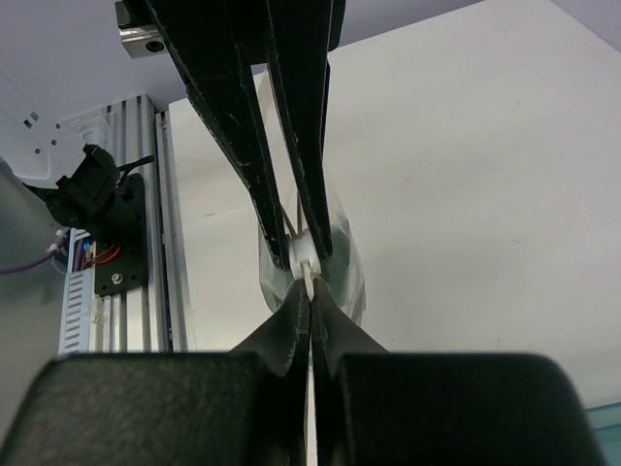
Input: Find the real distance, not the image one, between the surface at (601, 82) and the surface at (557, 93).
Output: 65 mm
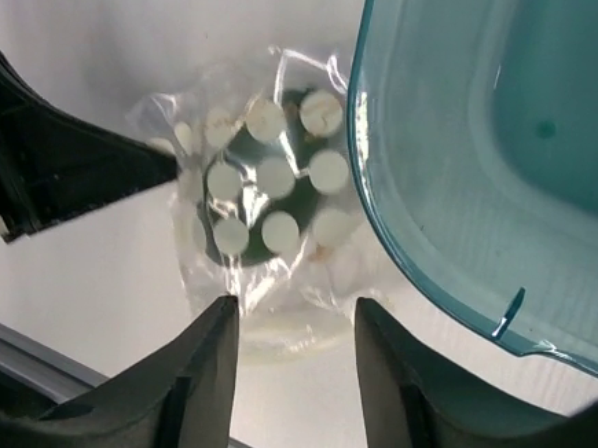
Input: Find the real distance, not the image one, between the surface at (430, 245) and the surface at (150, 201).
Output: 227 mm
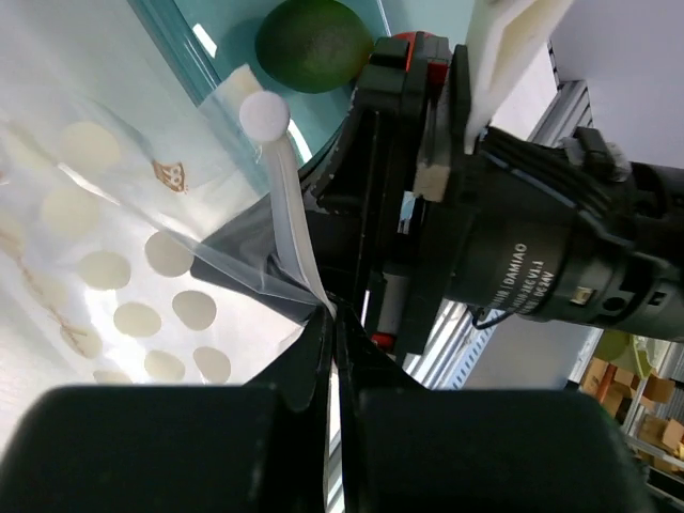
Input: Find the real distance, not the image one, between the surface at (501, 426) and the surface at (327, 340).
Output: 78 mm
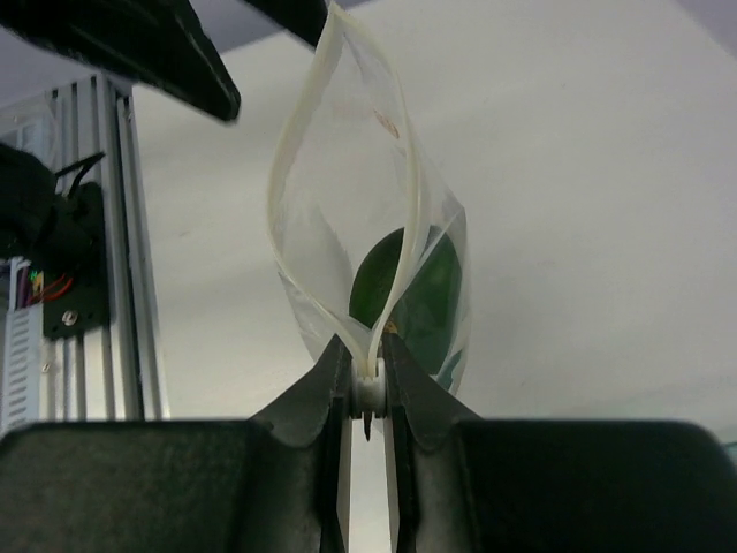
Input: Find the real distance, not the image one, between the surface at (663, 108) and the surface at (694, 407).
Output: 329 mm
